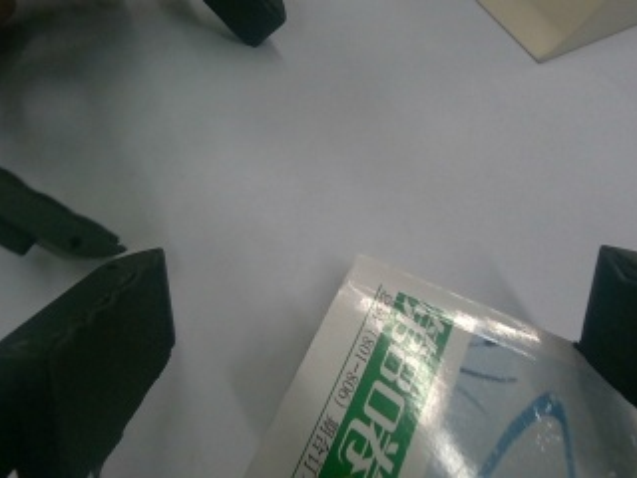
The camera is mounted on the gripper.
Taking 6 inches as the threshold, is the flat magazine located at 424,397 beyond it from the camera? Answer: nope
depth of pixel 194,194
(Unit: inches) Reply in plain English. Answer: Measured from the camera, pixel 194,194 is 5.4 inches away.
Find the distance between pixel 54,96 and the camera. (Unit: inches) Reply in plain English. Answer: From the look of it, pixel 54,96 is 6.4 inches from the camera.
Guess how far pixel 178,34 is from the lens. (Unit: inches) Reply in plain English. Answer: Pixel 178,34 appears at a camera distance of 6.8 inches.
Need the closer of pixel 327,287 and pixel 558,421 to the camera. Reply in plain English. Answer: Comparing pixel 327,287 with pixel 558,421, the nearer to the camera is pixel 558,421.
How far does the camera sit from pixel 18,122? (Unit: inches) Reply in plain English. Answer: Measured from the camera, pixel 18,122 is 6.2 inches away.
